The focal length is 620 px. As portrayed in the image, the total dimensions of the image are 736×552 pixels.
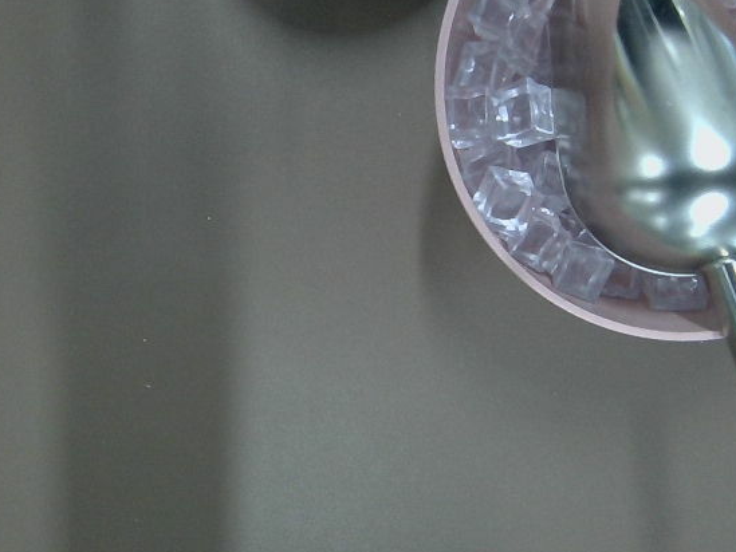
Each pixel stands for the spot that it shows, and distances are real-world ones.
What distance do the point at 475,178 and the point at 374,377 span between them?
127 millimetres

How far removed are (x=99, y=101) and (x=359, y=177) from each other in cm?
14.5

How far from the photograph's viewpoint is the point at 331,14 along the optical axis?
32.7 cm

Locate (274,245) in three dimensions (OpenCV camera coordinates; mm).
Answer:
(-51, -16, 335)

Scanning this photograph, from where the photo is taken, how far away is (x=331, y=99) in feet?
1.084

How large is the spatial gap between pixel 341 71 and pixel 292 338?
0.147 metres

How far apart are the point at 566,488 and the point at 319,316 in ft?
0.547

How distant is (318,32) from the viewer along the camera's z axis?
32.8cm

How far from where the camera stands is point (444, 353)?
34.2 centimetres

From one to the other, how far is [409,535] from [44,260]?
0.250 meters

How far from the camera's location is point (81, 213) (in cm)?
32.9

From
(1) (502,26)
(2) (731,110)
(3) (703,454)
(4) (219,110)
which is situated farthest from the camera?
(3) (703,454)

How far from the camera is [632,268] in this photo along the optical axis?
27.6 cm

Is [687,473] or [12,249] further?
[687,473]

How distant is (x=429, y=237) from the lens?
0.338 metres

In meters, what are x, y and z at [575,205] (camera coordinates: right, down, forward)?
(0.090, -0.031, 0.271)

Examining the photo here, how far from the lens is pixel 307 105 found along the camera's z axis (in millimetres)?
330

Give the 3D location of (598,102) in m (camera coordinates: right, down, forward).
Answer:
(0.097, -0.073, 0.262)

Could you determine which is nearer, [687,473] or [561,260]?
[561,260]

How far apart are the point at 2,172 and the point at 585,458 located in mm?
354

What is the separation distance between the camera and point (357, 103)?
331 millimetres

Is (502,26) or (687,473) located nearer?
(502,26)

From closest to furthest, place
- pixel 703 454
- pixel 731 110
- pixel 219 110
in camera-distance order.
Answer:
pixel 731 110 < pixel 219 110 < pixel 703 454
